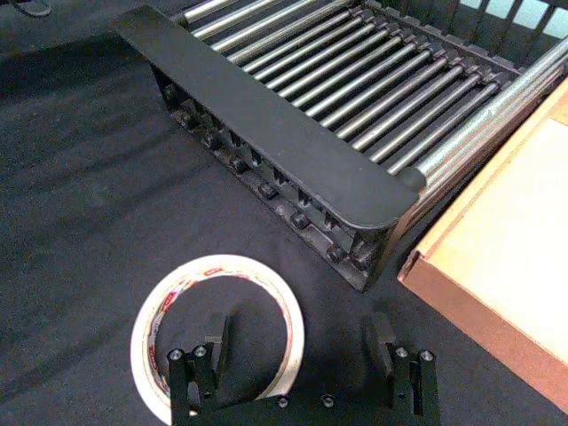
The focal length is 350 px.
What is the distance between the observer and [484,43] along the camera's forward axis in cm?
29.2

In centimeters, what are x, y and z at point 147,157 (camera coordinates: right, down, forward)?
(-11.0, -4.8, 27.5)

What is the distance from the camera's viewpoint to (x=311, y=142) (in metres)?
0.15

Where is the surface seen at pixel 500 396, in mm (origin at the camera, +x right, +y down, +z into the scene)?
(107, 89, 173)

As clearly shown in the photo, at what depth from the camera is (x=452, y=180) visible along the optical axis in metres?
0.20

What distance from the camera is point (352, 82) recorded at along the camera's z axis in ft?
0.95

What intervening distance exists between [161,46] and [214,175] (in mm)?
92

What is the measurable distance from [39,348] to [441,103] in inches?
12.46

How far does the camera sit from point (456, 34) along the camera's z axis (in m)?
0.31

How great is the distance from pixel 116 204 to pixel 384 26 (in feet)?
0.96

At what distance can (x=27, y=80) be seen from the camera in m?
0.34

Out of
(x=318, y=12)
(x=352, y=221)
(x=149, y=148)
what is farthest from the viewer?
(x=318, y=12)

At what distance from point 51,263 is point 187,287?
0.313ft

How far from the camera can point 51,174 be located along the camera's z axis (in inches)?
10.63

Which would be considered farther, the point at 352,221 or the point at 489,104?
the point at 489,104

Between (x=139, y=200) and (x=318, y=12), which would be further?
(x=318, y=12)

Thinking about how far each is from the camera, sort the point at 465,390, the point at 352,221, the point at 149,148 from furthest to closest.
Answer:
the point at 149,148 > the point at 465,390 > the point at 352,221

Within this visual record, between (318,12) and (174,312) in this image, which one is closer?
(174,312)

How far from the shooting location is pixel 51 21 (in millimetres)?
399

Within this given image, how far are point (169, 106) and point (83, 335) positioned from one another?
18.7cm

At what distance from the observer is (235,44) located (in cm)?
28.4

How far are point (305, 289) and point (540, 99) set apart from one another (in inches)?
8.34

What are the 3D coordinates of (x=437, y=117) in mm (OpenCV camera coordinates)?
(121, -81, 278)
